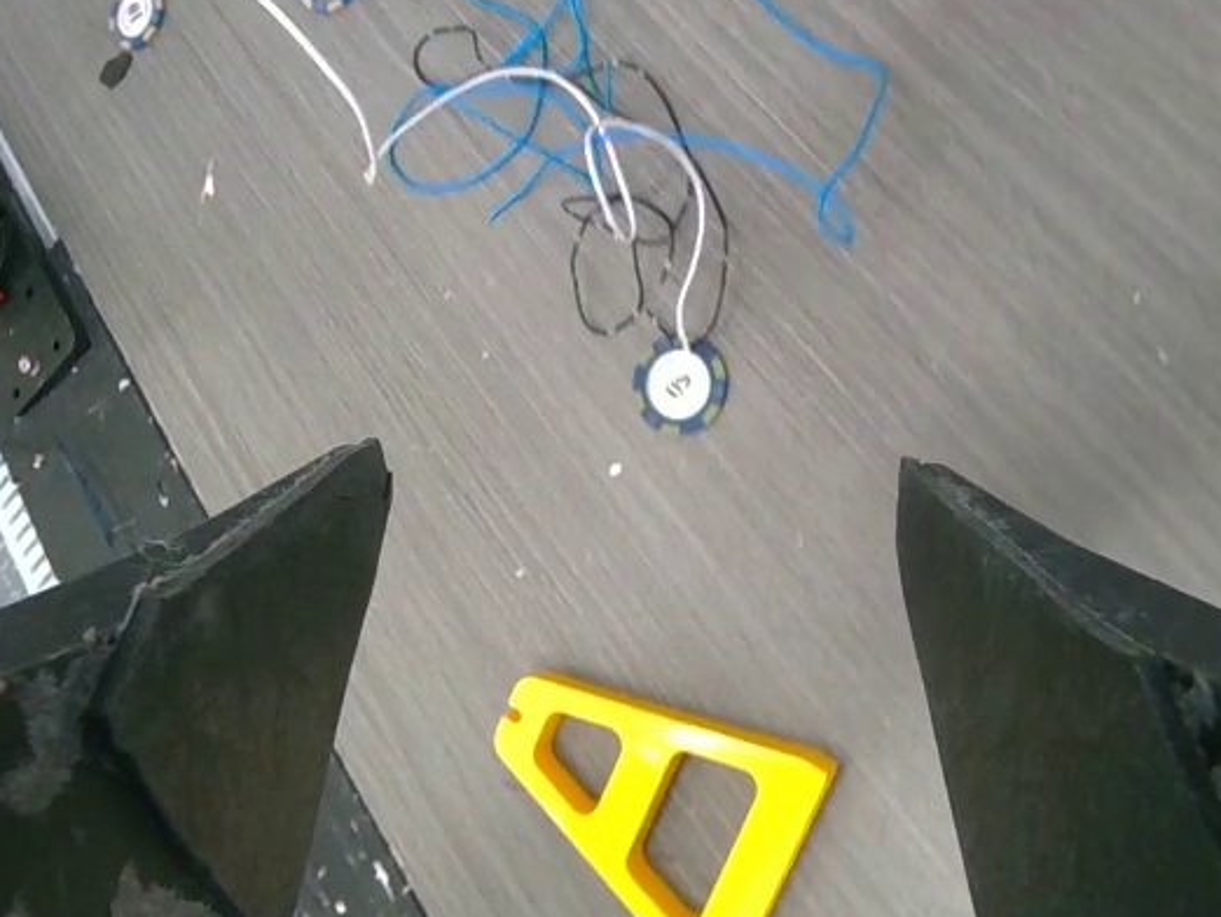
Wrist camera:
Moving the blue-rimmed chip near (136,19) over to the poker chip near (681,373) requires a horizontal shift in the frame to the right.
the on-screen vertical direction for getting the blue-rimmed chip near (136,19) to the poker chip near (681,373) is down
